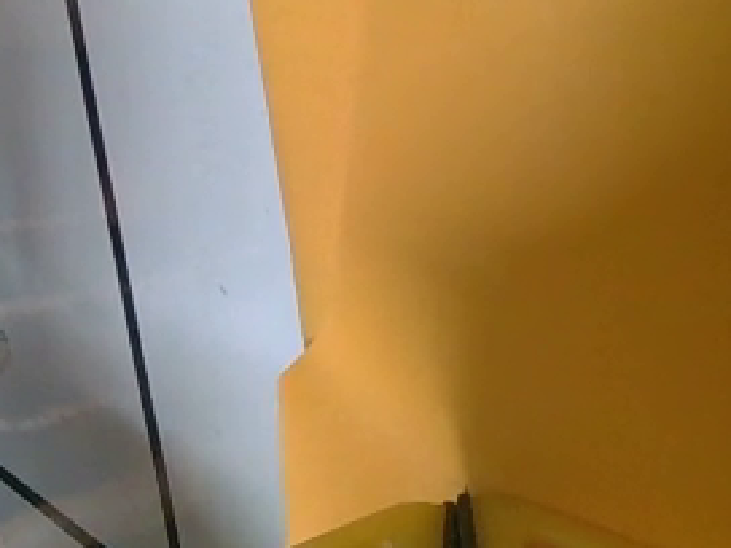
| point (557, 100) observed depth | 0.07 m. |
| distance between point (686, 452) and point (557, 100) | 0.03 m. |
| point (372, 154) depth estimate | 0.09 m. |
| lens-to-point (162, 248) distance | 0.14 m. |
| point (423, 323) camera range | 0.09 m. |
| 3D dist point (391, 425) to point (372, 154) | 0.03 m. |
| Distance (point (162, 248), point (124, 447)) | 0.04 m. |
